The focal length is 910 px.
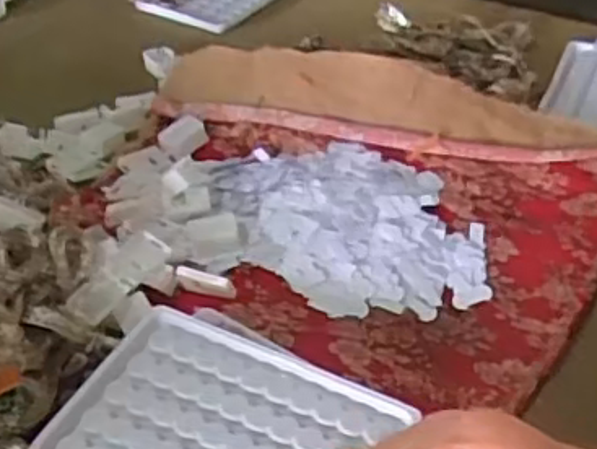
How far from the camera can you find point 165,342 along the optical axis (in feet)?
1.289

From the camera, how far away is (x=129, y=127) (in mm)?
566

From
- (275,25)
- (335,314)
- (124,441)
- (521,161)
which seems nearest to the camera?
(124,441)

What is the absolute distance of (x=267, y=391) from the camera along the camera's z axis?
0.372 meters

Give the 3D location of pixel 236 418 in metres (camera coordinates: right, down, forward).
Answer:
(-0.025, 0.078, 0.363)

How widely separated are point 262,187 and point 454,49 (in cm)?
19.3

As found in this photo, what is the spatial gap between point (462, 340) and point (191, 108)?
22.5cm

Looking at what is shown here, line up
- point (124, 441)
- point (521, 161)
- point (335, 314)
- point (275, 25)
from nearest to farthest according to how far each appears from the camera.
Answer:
point (124, 441)
point (335, 314)
point (521, 161)
point (275, 25)

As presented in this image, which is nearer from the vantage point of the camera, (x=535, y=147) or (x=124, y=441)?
(x=124, y=441)

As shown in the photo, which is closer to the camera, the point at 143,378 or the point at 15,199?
the point at 143,378

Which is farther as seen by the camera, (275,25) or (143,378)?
(275,25)

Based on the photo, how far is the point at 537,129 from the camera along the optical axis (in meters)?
0.518

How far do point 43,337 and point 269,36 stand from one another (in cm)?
38.2

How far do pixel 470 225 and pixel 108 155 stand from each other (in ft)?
0.715

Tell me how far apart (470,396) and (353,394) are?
5.3 cm

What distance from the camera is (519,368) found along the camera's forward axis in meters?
0.400

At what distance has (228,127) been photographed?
0.533m

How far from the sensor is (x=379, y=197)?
1.570 feet

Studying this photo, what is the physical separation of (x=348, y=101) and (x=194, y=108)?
9.3 centimetres

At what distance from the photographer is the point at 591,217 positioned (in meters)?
0.469

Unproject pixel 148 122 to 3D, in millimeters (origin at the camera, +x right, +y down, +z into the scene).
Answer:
(-91, -62, 553)

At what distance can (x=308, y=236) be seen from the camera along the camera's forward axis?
460 mm

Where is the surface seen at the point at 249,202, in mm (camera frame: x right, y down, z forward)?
(-26, -12, 483)
